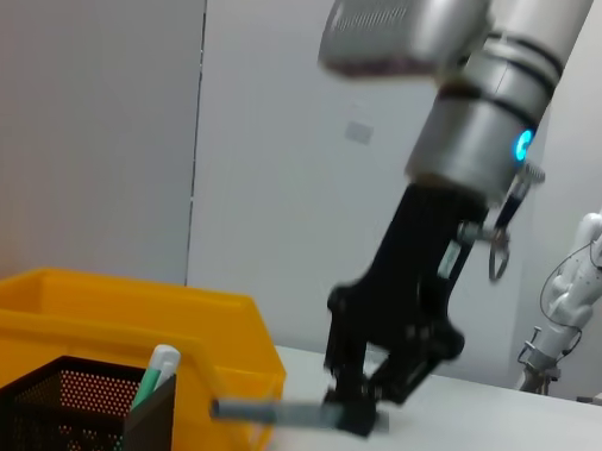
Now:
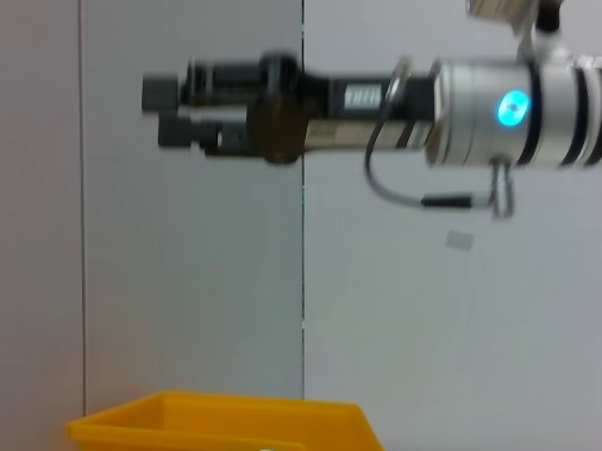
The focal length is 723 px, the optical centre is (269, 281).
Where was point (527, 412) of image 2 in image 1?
hidden
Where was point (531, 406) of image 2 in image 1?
hidden
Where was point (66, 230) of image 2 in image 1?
out of view
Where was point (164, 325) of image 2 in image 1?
[46, 197]
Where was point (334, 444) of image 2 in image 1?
[225, 334]
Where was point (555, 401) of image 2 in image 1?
hidden
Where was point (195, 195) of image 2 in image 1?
[86, 52]
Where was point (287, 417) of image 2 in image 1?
[178, 304]
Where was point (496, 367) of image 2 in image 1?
hidden
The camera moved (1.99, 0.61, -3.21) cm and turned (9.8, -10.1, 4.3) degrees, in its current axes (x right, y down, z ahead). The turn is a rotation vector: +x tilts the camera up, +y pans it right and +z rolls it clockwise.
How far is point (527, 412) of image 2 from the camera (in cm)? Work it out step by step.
Same point in image 1: hidden, so can't triangulate
Depth ≈ 84.2 cm
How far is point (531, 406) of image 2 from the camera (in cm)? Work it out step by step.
Same point in image 1: hidden, so can't triangulate
Depth ≈ 84.0 cm
